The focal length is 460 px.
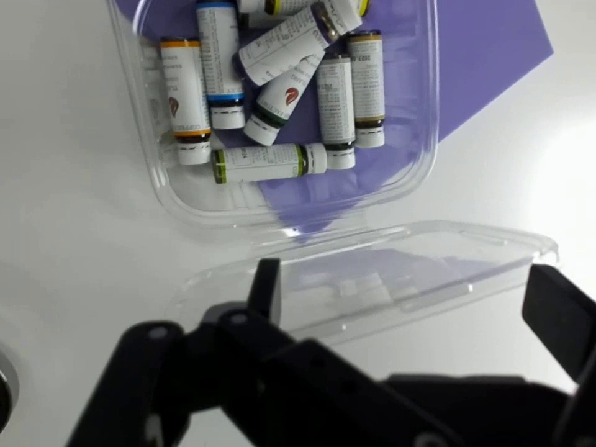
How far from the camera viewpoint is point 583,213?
42.4cm

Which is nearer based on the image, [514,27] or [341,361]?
[341,361]

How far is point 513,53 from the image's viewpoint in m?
0.356

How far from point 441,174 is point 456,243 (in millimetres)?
59

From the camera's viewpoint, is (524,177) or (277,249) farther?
(524,177)

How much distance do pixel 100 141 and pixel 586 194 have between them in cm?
41.8

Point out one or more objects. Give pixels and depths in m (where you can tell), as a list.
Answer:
- lid [392, 267]
- tub [200, 192]: 0.332 m

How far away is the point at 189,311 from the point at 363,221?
155mm

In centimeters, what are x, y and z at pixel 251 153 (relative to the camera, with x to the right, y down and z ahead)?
(-3.1, -4.8, 31.0)

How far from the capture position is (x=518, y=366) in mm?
463

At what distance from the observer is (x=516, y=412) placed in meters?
0.086

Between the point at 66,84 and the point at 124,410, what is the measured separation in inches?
10.51

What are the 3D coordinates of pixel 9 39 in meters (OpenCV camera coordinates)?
(-0.171, -0.110, 0.281)

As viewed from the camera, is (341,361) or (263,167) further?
(263,167)

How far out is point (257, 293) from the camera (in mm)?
132

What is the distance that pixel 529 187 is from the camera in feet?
1.309

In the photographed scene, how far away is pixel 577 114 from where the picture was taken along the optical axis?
15.28 inches

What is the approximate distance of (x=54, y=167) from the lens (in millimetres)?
308
